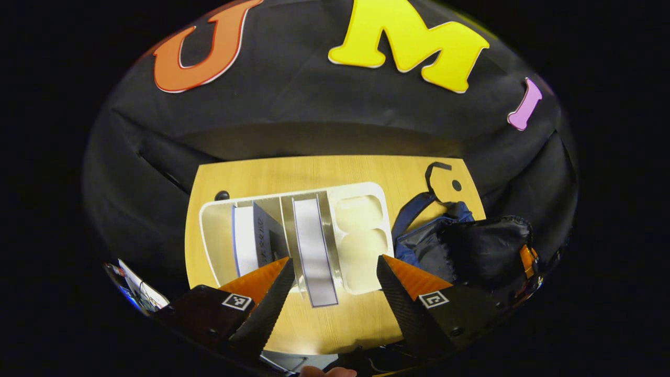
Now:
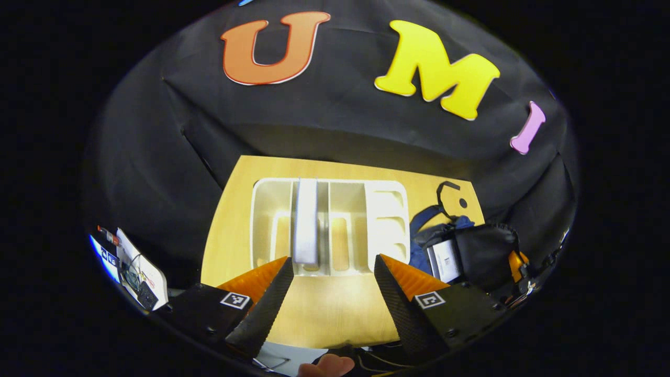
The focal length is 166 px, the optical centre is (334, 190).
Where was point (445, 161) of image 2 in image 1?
[432, 140]
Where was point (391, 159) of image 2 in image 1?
[367, 146]
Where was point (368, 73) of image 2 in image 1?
[318, 46]
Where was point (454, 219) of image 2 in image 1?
[451, 208]
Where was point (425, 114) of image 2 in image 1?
[402, 88]
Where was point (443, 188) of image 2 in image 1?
[432, 171]
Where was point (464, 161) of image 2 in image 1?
[453, 139]
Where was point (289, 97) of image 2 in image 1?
[227, 93]
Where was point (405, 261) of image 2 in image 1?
hidden
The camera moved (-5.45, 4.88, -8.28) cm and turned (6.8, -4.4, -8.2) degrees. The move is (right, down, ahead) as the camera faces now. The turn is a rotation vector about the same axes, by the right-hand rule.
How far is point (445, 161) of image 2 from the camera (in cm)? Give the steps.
In image 1: (432, 140)
Lens distortion: too large to triangulate
Depth by eye ~ 52.9 cm
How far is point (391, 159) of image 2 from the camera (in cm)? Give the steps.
In image 1: (367, 146)
Lens distortion: too large to triangulate
Depth by eye ~ 57.7 cm
